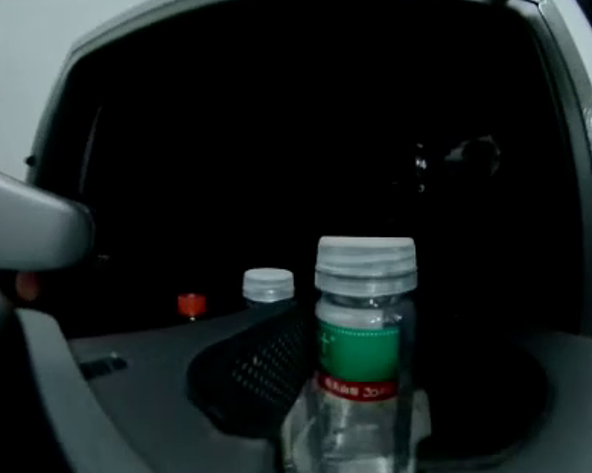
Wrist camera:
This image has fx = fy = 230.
Q1. Could you estimate how far the white cap seen at column 267, row 286 is from the camera? I need it in inches. Roughly is fine. Just the number.
A1. 7

Q2. How far away from the viewer does the bottle seen at column 366, row 359 sit? I need it in inches. Roughly is fine. Just the number.
A2. 3

Q3. The red cap seen at column 190, row 304 — depth? I need it in inches. Roughly is fine. Just the number.
A3. 9

